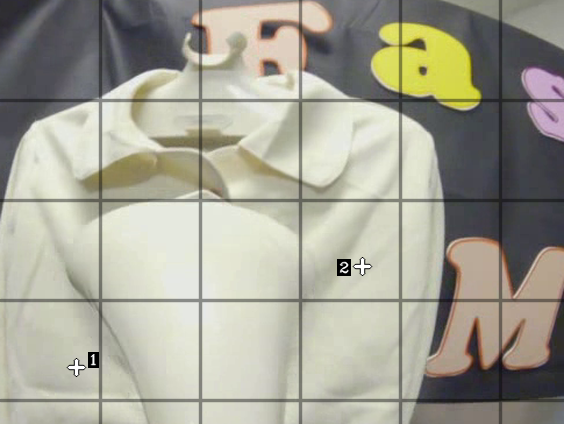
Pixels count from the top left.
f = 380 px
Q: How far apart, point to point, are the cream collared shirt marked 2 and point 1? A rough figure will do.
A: 9 inches
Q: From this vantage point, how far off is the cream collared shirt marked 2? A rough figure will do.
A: 11 inches
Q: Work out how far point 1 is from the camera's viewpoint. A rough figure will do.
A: 9 inches
